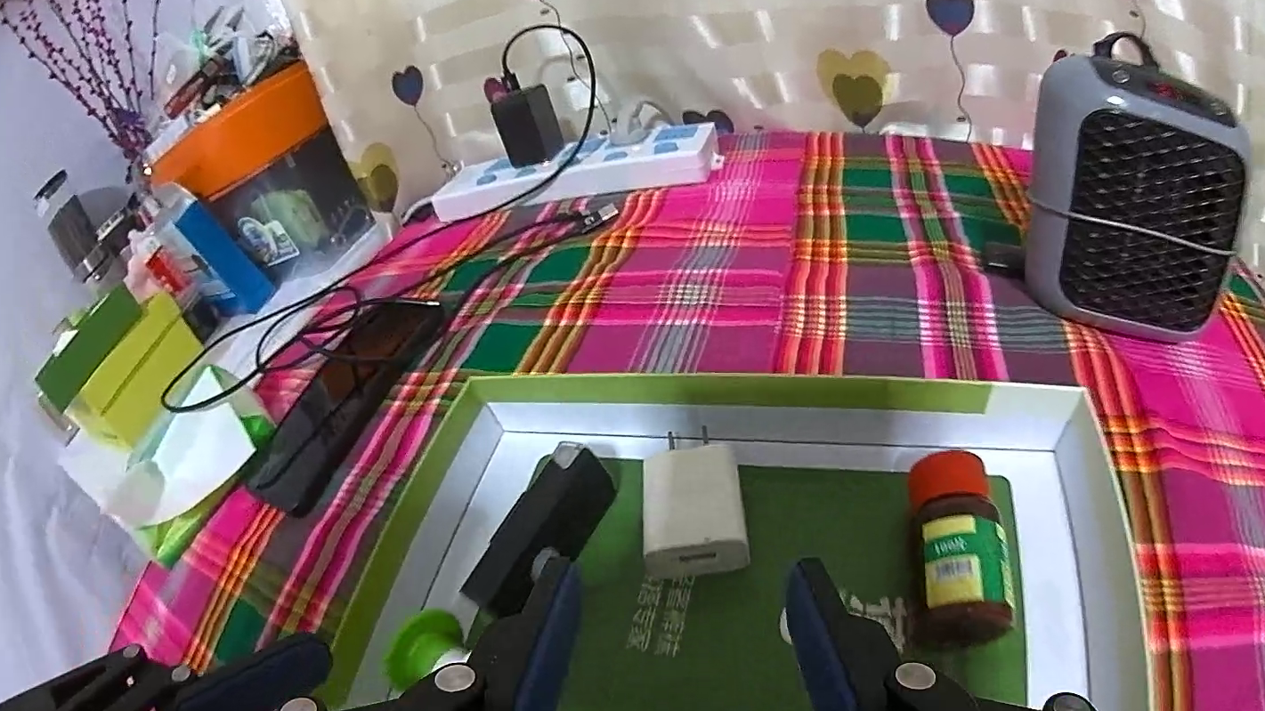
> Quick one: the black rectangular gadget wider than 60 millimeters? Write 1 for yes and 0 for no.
0
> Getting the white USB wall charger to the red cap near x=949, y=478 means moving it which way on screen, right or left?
right
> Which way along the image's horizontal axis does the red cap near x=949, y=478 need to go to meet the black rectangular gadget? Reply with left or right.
left
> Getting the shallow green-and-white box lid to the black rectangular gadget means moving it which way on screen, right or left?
left
